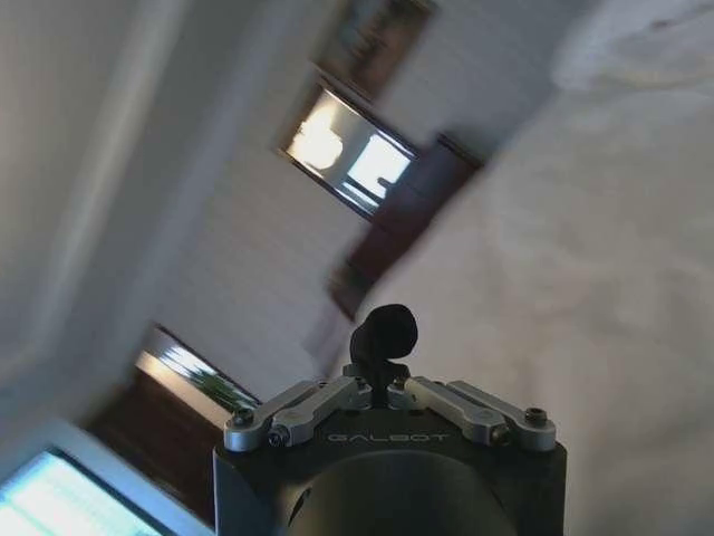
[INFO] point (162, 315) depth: 458 centimetres.
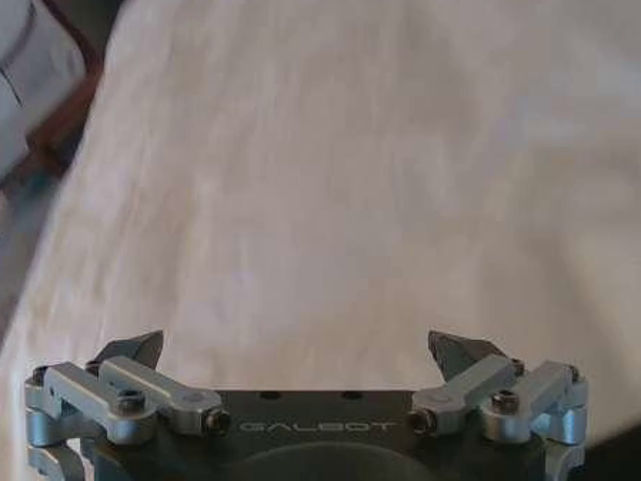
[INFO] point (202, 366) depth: 42 centimetres.
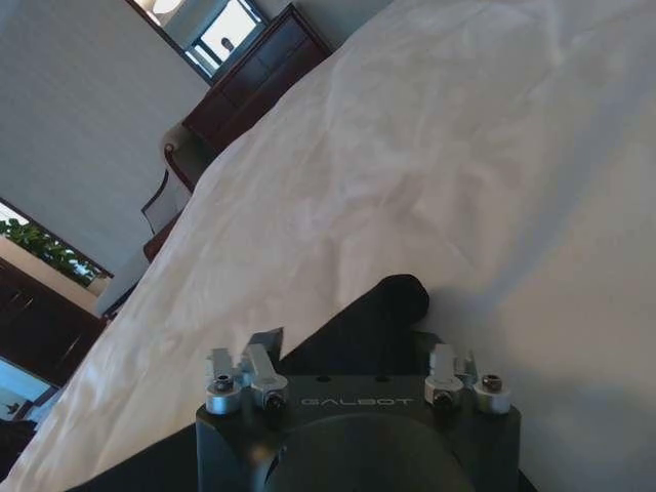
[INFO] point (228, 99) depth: 291 centimetres.
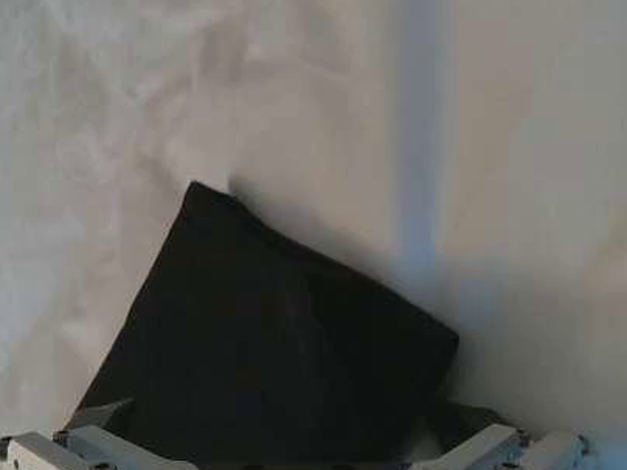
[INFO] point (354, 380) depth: 20 centimetres.
